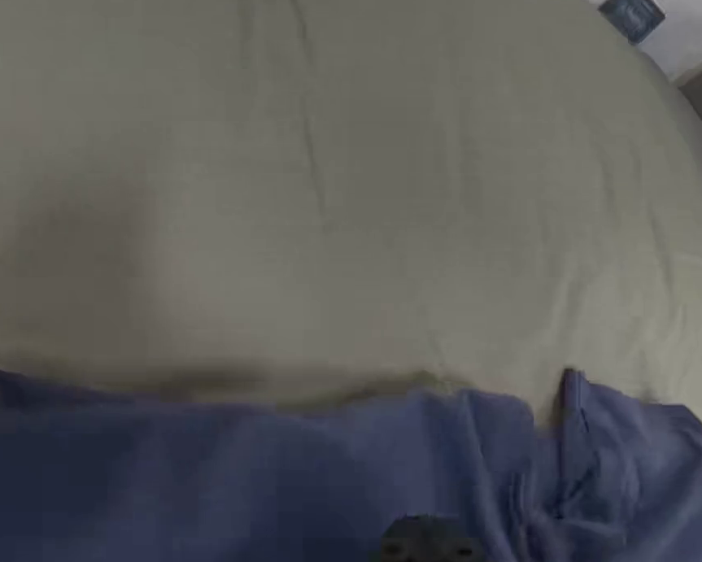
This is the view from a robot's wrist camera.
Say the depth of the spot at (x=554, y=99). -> It's 39.7 centimetres away.
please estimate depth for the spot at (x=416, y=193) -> Around 23.5 centimetres.
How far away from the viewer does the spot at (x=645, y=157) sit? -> It's about 50.2 centimetres away.
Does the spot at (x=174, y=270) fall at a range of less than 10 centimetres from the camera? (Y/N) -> N
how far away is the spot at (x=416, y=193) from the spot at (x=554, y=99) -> Straight line: 26.3 centimetres.
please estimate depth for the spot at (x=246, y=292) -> The depth is 16.6 centimetres.
